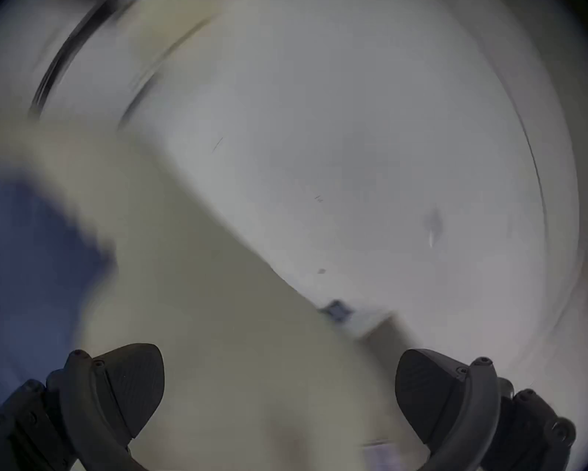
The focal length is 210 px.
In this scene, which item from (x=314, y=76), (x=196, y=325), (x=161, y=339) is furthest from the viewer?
(x=314, y=76)

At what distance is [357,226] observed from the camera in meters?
1.231

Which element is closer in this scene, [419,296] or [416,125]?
[416,125]

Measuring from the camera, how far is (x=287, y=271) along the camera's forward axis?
4.155 ft

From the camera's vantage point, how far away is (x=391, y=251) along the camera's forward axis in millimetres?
1293

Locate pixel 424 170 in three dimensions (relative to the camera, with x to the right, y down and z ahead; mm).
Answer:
(846, -433, 1161)

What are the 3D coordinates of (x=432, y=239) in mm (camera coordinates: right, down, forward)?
(990, 11, 1294)

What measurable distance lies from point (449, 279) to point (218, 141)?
1.938 metres

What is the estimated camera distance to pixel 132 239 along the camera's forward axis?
47.8 centimetres

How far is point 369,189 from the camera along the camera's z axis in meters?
1.177

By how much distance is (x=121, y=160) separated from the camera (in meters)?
0.678

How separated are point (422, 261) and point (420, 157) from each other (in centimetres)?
71.9

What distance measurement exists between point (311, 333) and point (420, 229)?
0.997 m

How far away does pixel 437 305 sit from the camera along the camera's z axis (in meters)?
1.452

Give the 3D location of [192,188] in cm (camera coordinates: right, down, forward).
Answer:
(-57.8, -28.0, 109.9)

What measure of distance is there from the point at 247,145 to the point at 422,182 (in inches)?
43.17

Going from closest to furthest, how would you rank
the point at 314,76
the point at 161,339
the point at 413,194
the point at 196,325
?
the point at 161,339, the point at 196,325, the point at 314,76, the point at 413,194

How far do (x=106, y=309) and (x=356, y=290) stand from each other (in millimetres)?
1347

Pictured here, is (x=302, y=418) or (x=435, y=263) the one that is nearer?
(x=302, y=418)

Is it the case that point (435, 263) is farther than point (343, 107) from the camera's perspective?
Yes

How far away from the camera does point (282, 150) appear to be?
1089mm

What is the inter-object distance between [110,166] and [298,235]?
1.010m

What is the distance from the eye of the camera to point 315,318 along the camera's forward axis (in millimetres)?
1042
